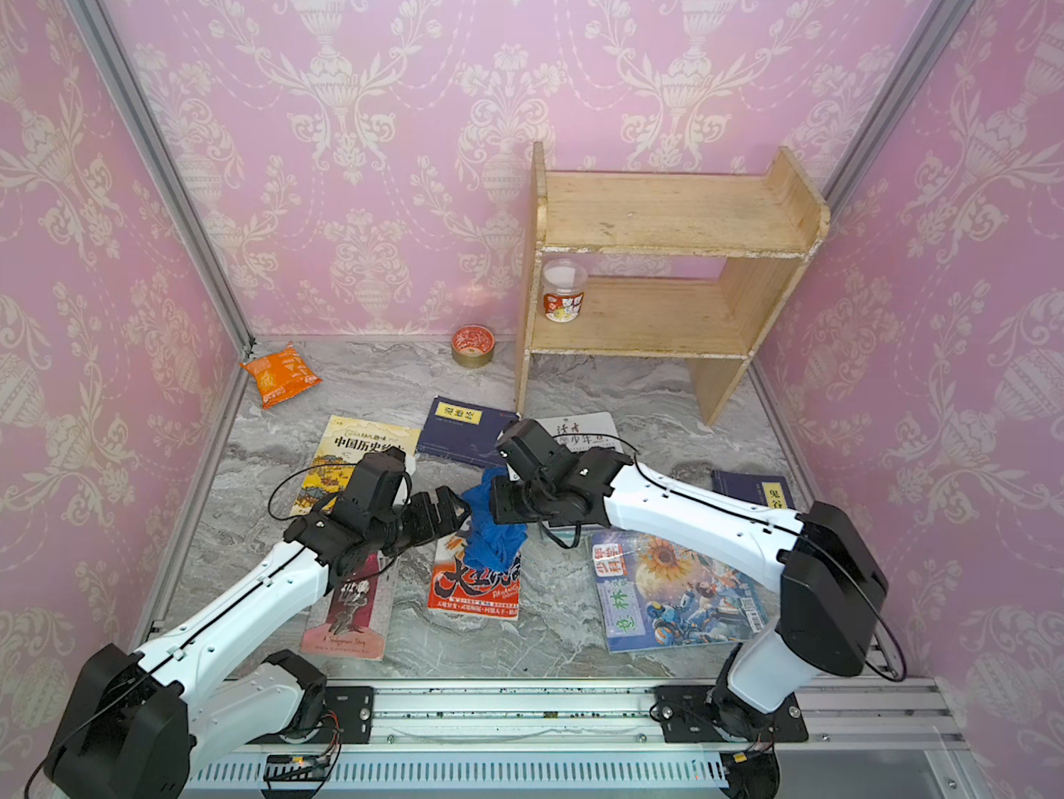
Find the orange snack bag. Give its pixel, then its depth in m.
(280, 377), 1.112 m
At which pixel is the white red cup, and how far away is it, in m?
(565, 281), 0.945 m
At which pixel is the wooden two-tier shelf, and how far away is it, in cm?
(763, 227), 78.8 cm
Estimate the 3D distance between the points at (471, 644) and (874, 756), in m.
0.59
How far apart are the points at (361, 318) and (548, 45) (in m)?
0.67
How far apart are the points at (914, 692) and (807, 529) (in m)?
0.58
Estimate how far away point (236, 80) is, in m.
0.85
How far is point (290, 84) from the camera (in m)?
0.85
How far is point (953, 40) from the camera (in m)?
0.76
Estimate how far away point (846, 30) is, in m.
0.79
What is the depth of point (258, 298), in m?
1.19
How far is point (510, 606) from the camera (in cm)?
83.1
